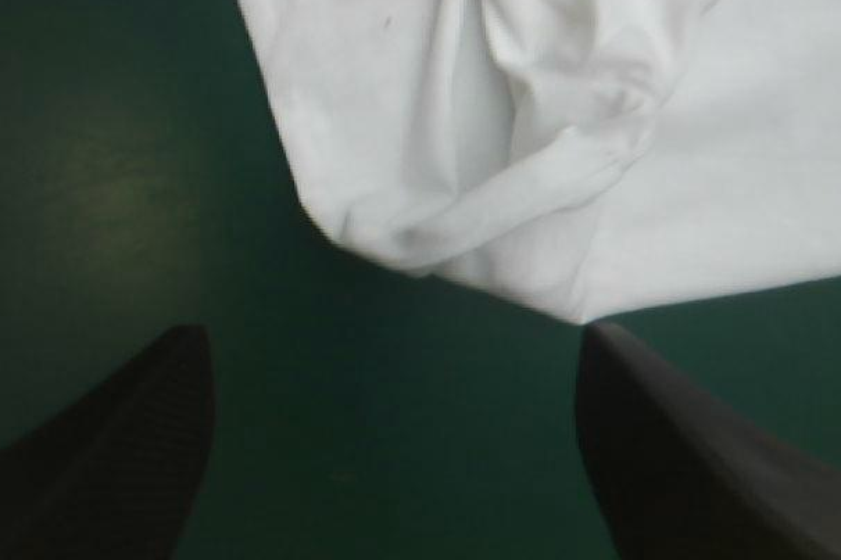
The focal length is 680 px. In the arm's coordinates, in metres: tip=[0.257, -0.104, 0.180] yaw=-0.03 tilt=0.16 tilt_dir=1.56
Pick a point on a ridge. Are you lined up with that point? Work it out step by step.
Ridge: pixel (553, 167)
Where the gripper would land: (398, 245)
Error right in the image ≈ 0.047 m
Error up in the image ≈ 0.019 m
Image right, in the arm's axes = (cos(yaw), sin(yaw)) = (cos(-0.03), sin(-0.03)) = (1.000, -0.030)
Image up, in the arm's axes = (-sin(yaw), cos(yaw)) = (0.030, 1.000)
Move = error right × image right + error up × image up = 0.047 × (1.000, -0.030) + 0.019 × (0.030, 1.000) = (0.048, 0.018) m
Target = tip + move = (0.257, -0.104) + (0.048, 0.018) = (0.305, -0.086) m
Length of the move = √(0.048² + 0.018²) = 0.051 m
Lined up (within 0.02 m)? 0.051 ≥ 0.02, so no
